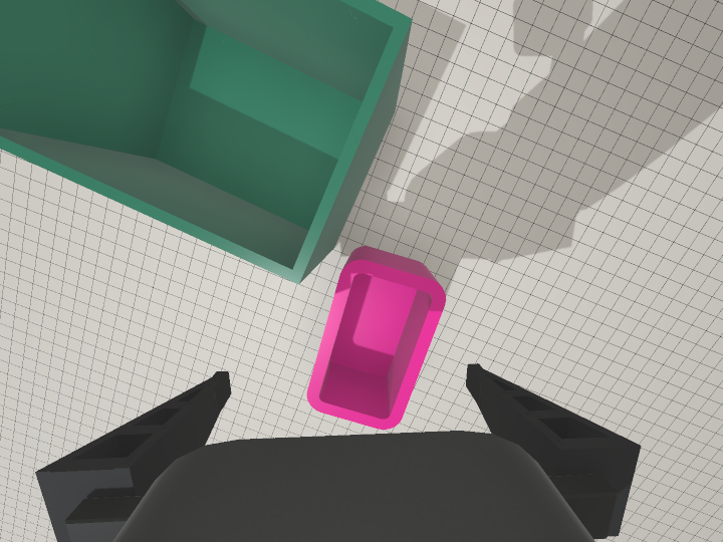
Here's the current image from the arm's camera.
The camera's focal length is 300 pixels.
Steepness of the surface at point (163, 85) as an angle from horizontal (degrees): 90
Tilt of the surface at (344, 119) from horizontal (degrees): 0
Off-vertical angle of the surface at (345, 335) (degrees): 90
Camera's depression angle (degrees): 77
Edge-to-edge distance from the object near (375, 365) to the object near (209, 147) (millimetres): 13
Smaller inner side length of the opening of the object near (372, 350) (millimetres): 48
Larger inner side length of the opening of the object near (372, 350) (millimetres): 91
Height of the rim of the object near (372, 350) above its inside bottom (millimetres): 48
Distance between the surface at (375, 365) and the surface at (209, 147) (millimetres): 206
